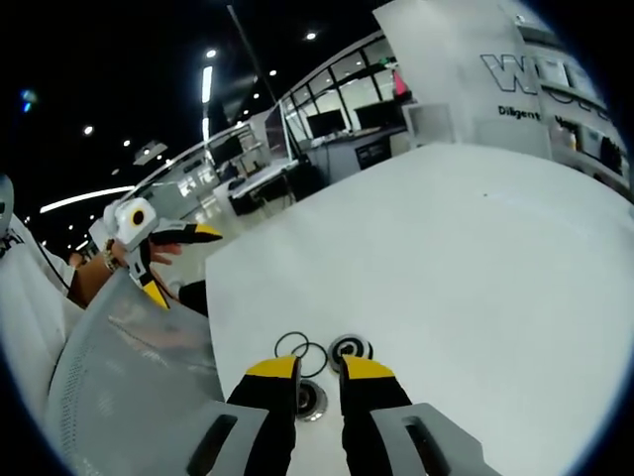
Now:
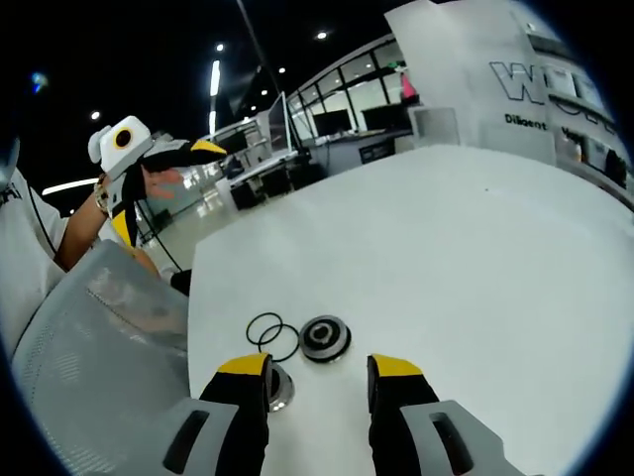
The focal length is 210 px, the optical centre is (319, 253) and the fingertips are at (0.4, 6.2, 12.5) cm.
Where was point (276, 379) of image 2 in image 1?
[313, 393]
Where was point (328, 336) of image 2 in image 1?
[354, 353]
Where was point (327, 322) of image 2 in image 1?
[352, 341]
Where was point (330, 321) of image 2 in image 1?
[354, 340]
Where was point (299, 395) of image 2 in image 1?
[332, 406]
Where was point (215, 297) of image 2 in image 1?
[237, 318]
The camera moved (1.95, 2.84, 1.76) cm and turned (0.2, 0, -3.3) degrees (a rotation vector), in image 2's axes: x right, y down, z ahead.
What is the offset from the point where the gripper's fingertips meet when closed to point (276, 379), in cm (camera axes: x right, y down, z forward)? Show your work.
Match in image 1: (313, 393)
Lens distortion: too large to triangulate
Depth ≈ 13.6 cm
Right of the camera ≈ -3.2 cm
Down from the camera ≈ 9.5 cm
Offset = (right, down, depth) − fingertips = (-3.2, 9.5, 13.6) − (0.4, 6.2, 12.5) = (-3.6, 3.3, 1.1) cm
Between the fingers? no
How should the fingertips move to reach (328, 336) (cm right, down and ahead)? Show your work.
Match in image 1: (354, 353)
Lens distortion: too large to triangulate
Depth ≈ 15.7 cm
Right of the camera ≈ 0.7 cm
Down from the camera ≈ 6.6 cm
Offset = (right, down, depth) − fingertips = (0.7, 6.6, 15.7) − (0.4, 6.2, 12.5) = (0.3, 0.4, 3.2) cm
Between the fingers? no
